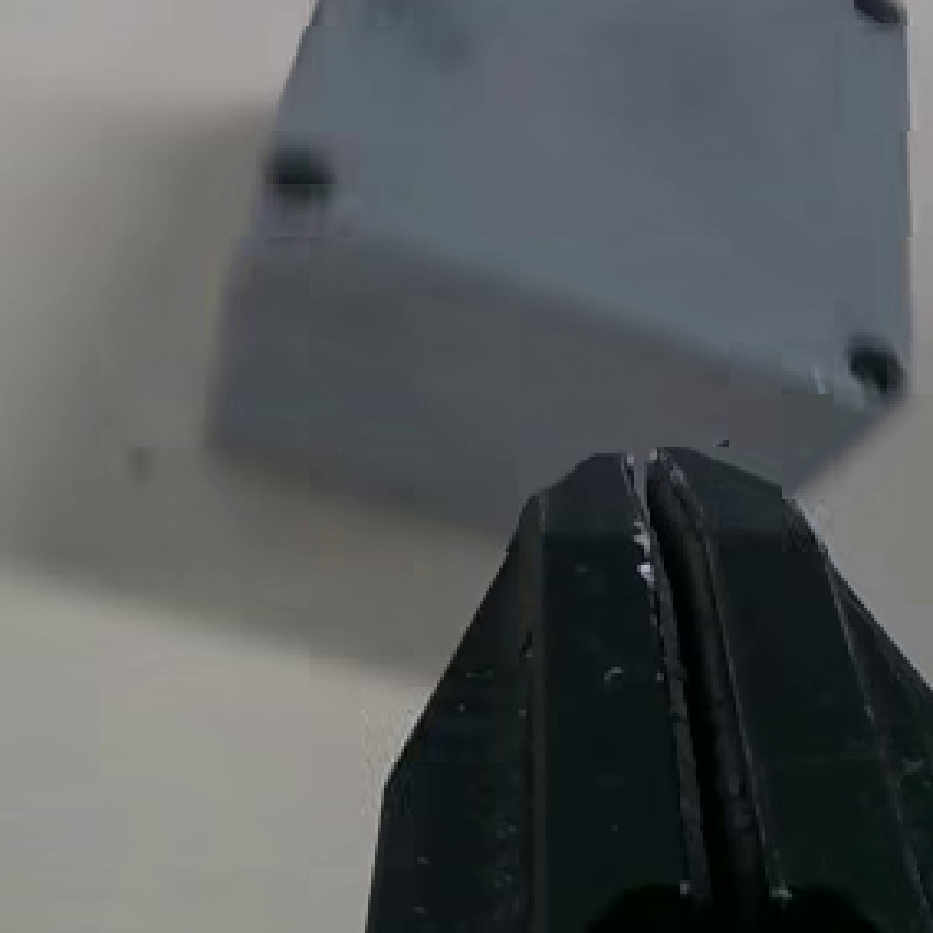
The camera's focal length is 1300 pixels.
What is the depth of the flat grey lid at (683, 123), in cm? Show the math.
True size ≈ 6.9 cm
Edge pixels: (320, 8), (905, 194)
Size in pixels = √((905 - 320)² + (194 - 8)²) = 614 px
Depth = focal length × true size / size in pixels = 1300 × 6.9 / 614 = 14.6 cm
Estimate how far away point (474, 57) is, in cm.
13.8
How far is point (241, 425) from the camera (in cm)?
15.0
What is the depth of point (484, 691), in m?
0.070
